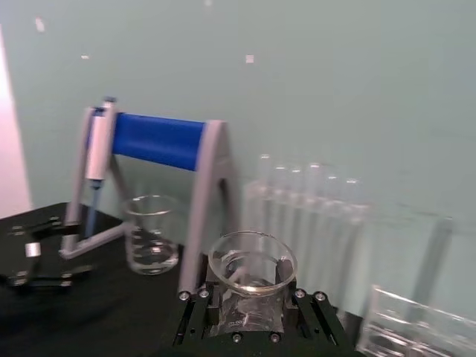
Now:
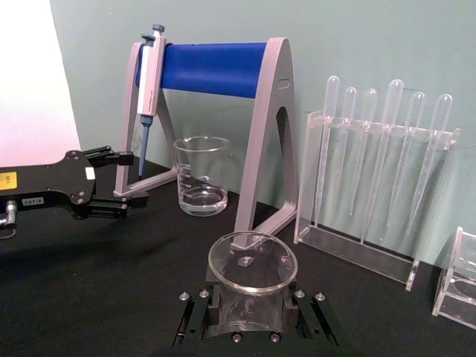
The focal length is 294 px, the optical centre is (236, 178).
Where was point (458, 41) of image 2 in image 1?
[361, 131]
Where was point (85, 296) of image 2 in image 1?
out of view
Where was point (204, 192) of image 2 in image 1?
[154, 249]
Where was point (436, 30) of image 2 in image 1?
[345, 121]
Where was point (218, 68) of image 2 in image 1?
[164, 141]
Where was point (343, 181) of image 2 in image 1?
[281, 240]
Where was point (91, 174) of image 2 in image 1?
[33, 250]
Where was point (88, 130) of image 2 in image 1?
[39, 177]
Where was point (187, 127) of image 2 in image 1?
[139, 185]
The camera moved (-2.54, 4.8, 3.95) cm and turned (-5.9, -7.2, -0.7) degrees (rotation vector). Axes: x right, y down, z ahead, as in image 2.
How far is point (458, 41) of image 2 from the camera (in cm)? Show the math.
Same point in image 1: (361, 131)
Lens distortion: small
With the camera's turn undone = (361, 131) rotated by (5.9, 7.2, 0.7) degrees = (412, 97)
Shift in y = 97 - 41 = 56 px
Pixels from centre = 97 - 178 = -81 px
Depth = (focal length * move down - pixels from centre * move ahead) / shift = (294 * 4.8 - (-81) * 3.95) / 56 = (1411.2 - (-319.95)) / 56 = 1731.15 / 56 = 30.9 cm
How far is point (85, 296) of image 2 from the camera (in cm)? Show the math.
Same point in image 1: out of view, so can't triangulate
Estimated depth ~ 32.7 cm
